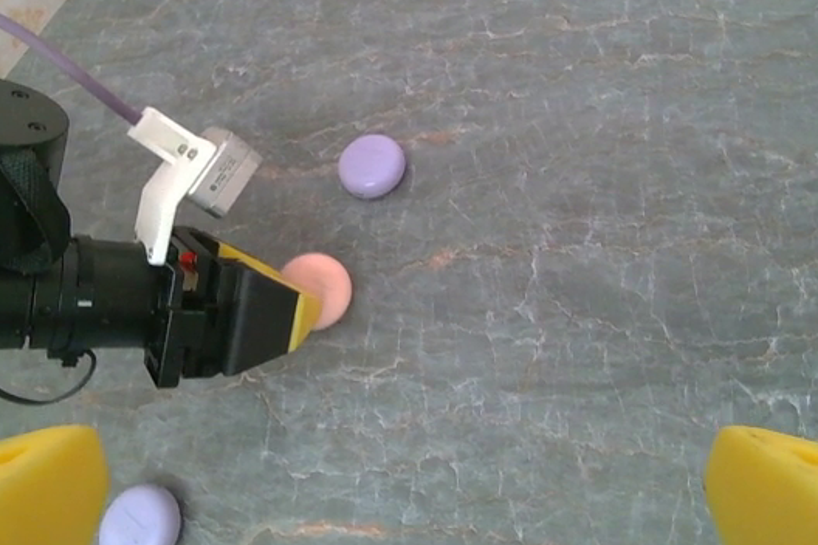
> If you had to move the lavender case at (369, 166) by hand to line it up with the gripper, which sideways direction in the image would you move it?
right
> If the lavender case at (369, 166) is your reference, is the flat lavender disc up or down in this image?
down
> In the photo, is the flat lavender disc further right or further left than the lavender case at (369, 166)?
left
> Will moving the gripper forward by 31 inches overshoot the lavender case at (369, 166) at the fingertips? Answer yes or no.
Yes.
